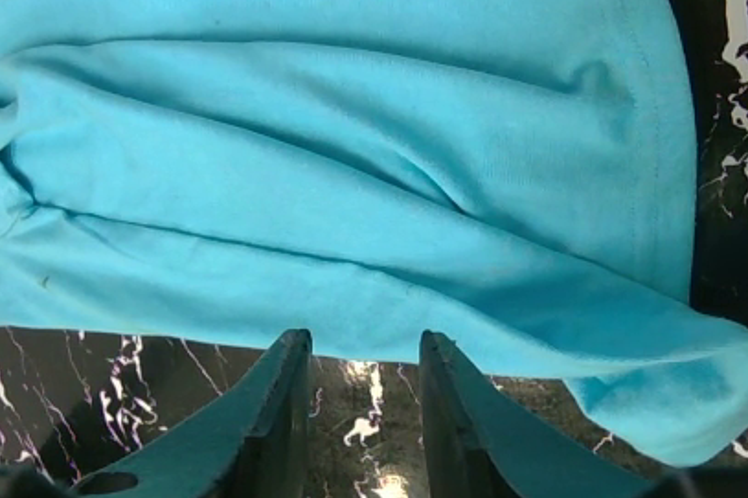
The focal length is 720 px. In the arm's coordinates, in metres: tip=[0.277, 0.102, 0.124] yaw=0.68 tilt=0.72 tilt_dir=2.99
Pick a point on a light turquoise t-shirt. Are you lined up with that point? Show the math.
Light turquoise t-shirt: at (236, 74)
Where the gripper would land if lowered vertically: (535, 206)
Offset right in the image: about -0.114 m
Offset up in the image: about 0.038 m
Image right, in the arm's axes = (cos(yaw), sin(yaw)) = (cos(0.68), sin(0.68)) = (0.778, 0.629)
Image up, in the arm's axes = (-sin(yaw), cos(yaw)) = (-0.629, 0.778)
Move = offset right * image right + offset up * image up = -0.114 * (0.778, 0.629) + 0.038 * (-0.629, 0.778) = (-0.113, -0.042) m
Goal = tip + move = (0.277, 0.102) + (-0.113, -0.042) = (0.164, 0.060) m
Distance to move = sqrt((-0.113)^2 + (-0.042)^2) = 0.121 m
Lined up (within 0.02 m)? 0.121 >= 0.02, so no
